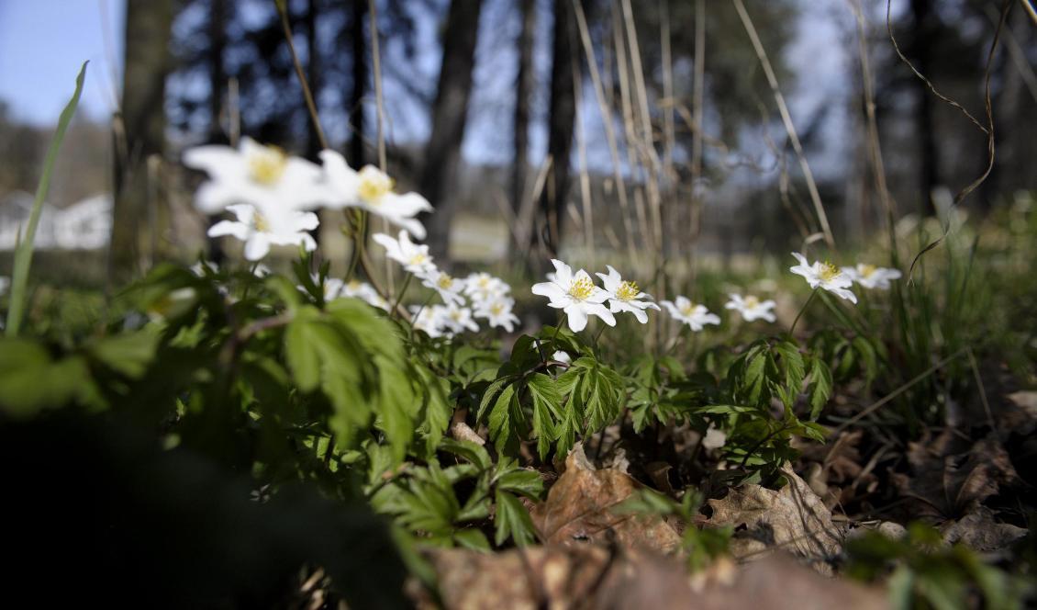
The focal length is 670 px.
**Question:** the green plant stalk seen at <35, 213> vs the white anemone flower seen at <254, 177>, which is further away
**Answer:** the green plant stalk

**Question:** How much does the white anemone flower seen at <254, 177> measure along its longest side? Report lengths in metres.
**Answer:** 0.037 meters

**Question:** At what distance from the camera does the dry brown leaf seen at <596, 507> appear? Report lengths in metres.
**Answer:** 0.251 meters

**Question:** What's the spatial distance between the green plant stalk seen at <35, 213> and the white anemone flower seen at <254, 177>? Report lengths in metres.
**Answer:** 0.106 meters

